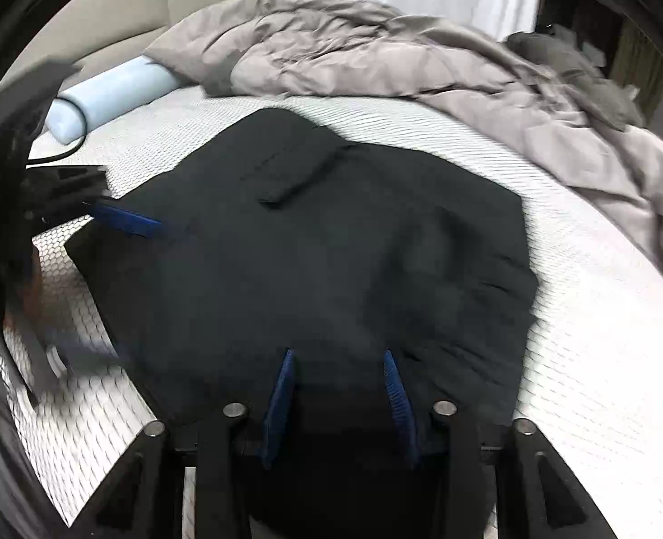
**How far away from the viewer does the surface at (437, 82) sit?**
Its depth is about 443 mm.

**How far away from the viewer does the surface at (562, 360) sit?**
Its depth is about 140 mm.

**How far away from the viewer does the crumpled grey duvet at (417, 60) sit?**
Its depth is about 439 mm.

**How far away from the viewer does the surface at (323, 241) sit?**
Its depth is about 181 mm.

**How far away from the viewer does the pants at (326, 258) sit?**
Its depth is about 172 mm.

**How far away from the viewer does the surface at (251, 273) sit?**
Its depth is about 165 mm.

